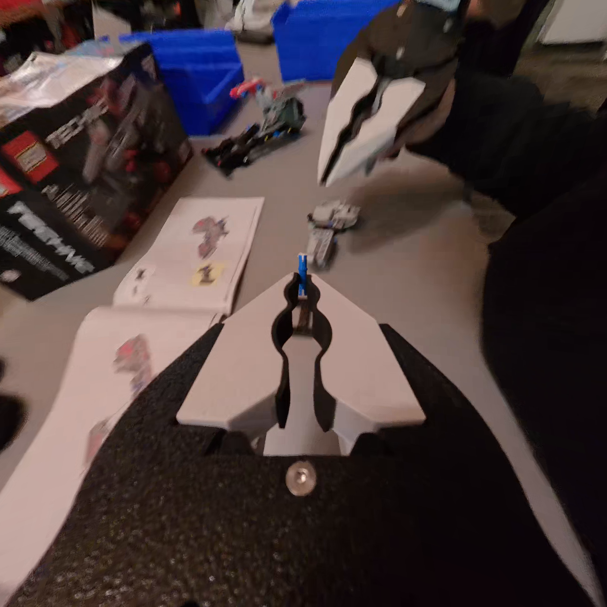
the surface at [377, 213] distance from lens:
0.326 m
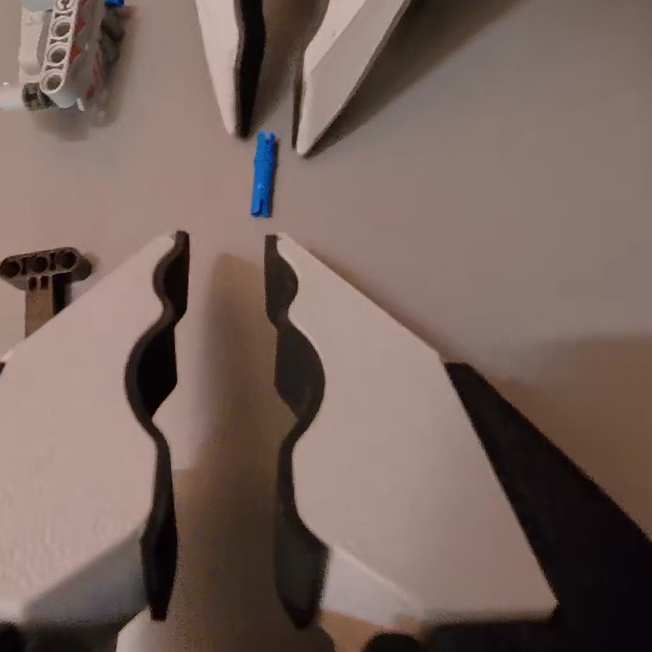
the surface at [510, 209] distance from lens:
0.170 m
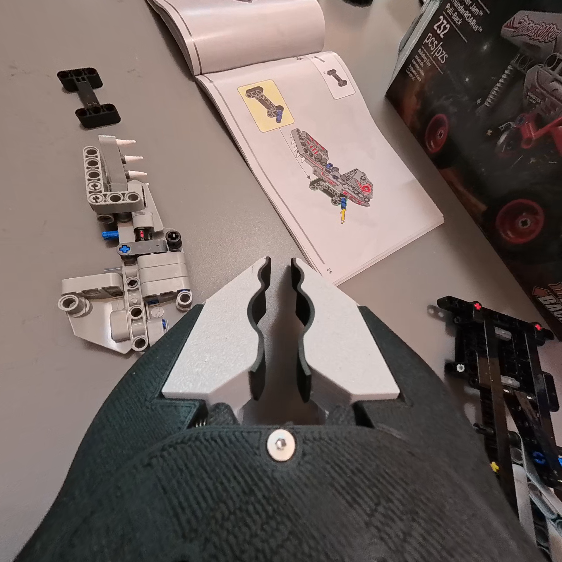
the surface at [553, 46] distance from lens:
0.133 m
